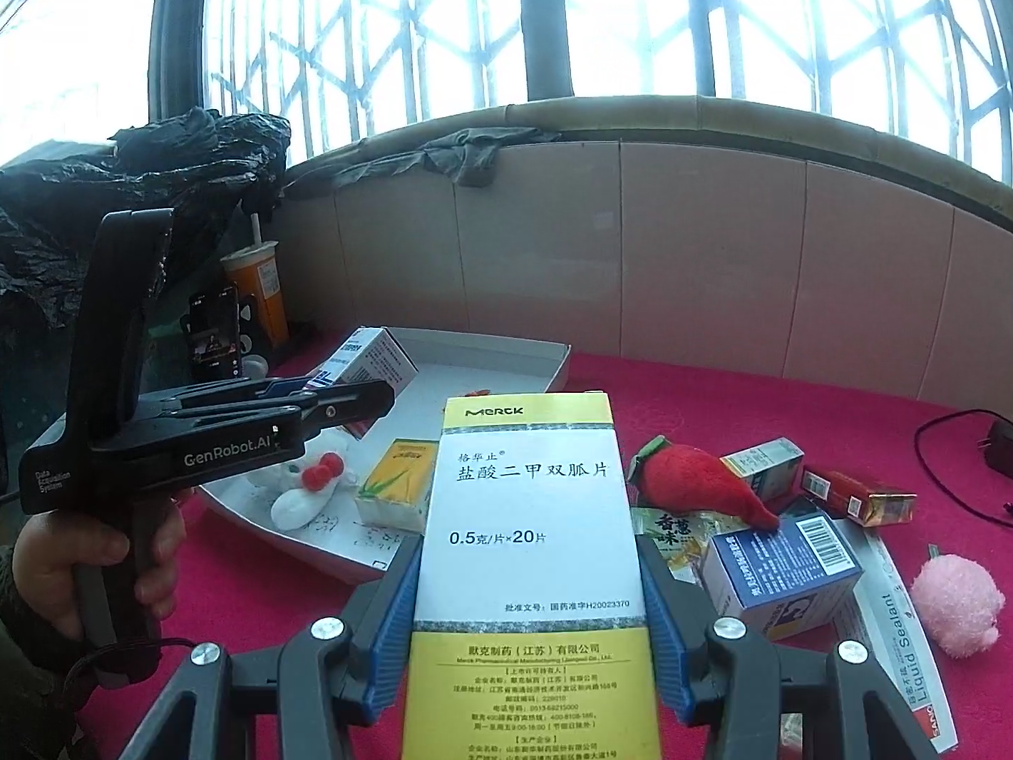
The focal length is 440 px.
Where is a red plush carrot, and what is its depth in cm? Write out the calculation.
Location: (696, 480)
Opposite edges: (697, 512), (717, 457)
Apparent size = sqrt((717 - 697)^2 + (512 - 457)^2) = 59 px
Actual size ≈ 3.3 cm
Depth = focal length * actual size / apparent size = 440 * 3.3 / 59 = 24.6 cm
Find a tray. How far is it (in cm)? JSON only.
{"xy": [505, 360], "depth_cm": 47.8}
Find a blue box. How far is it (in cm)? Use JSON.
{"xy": [782, 567], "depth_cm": 18.7}
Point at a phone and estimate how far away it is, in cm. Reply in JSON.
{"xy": [213, 338], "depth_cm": 42.2}
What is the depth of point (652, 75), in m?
0.476
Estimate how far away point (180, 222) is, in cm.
34.9
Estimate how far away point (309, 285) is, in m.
0.616
